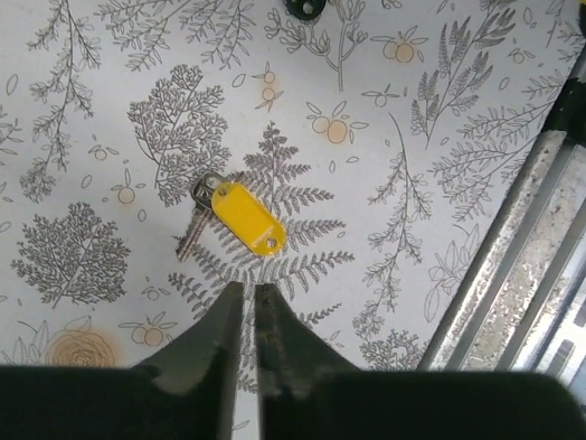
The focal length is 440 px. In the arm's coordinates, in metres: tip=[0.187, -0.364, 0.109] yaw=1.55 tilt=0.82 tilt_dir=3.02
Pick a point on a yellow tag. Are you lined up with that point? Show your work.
Yellow tag: pixel (245, 215)
Going straight down, the gripper lands at: (230, 260)
Error right in the picture ≈ 0.007 m
Error up in the picture ≈ 0.026 m
Picture right, in the arm's axes = (cos(yaw), sin(yaw)) = (cos(1.55), sin(1.55)) = (0.021, 1.000)
Picture up, in the arm's axes = (-sin(yaw), cos(yaw)) = (-1.000, 0.021)
Move = error right * picture right + error up * picture up = 0.007 * (0.021, 1.000) + 0.026 * (-1.000, 0.021) = (-0.026, 0.008) m
Goal = tip + move = (0.187, -0.364) + (-0.026, 0.008) = (0.161, -0.356) m
Length of the move = sqrt((-0.026)^2 + 0.008^2) = 0.027 m
Lined up (within 0.02 m)? 0.027 >= 0.02, so no
